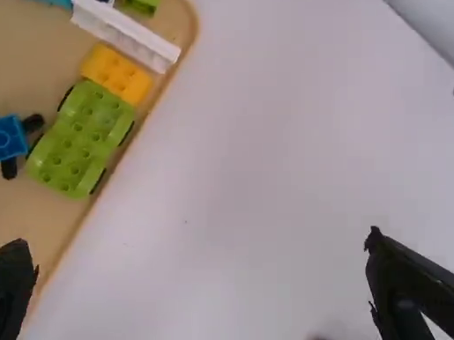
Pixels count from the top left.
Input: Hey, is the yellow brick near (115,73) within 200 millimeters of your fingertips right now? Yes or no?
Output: No
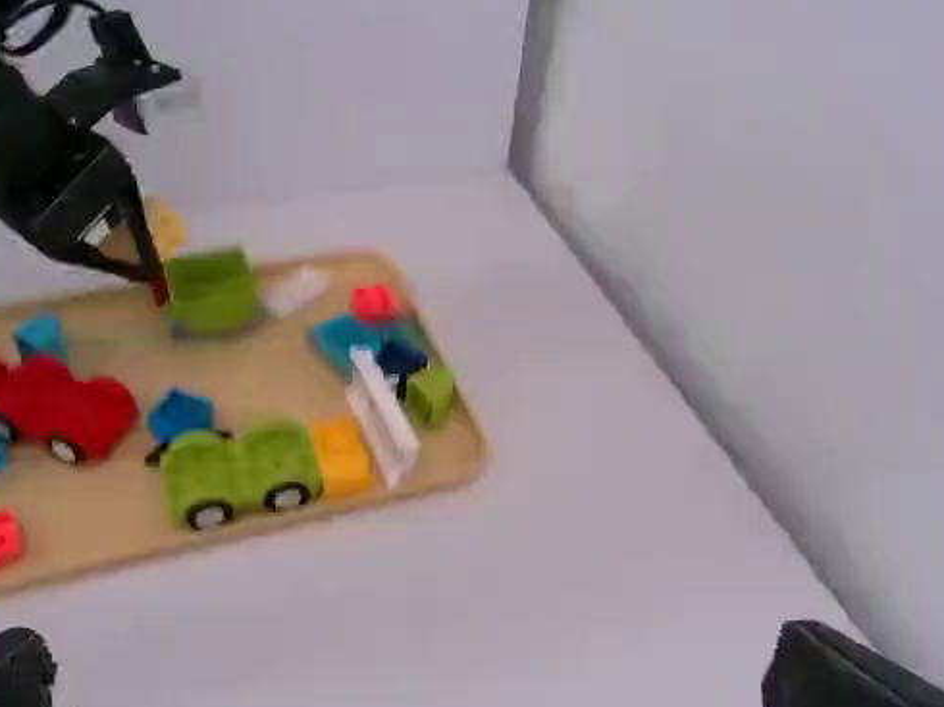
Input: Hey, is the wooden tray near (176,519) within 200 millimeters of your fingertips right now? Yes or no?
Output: No
